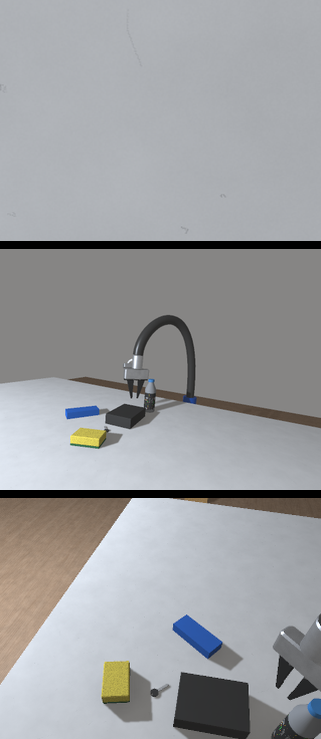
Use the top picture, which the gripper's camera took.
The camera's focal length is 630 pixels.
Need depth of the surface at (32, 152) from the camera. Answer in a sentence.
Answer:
The depth at the surface at (32, 152) is 7.9 in.
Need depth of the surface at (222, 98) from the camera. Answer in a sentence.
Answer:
The depth at the surface at (222, 98) is 7.8 in.
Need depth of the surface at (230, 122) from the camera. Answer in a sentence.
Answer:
The depth at the surface at (230, 122) is 7.9 in.
